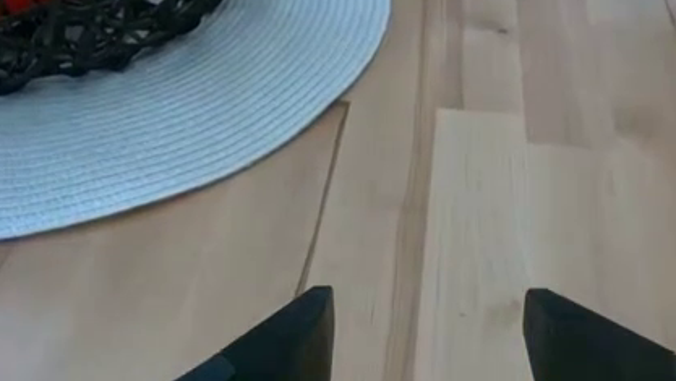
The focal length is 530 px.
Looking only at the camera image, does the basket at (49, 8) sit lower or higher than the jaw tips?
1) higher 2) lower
1)
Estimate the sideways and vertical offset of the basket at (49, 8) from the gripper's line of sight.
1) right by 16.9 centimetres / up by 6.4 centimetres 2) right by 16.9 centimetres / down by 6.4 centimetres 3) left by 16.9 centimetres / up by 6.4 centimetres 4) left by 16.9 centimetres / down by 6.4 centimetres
3)
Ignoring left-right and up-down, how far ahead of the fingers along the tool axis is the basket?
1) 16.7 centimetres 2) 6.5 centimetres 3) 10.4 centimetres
1)
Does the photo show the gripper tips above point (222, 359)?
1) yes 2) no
1)
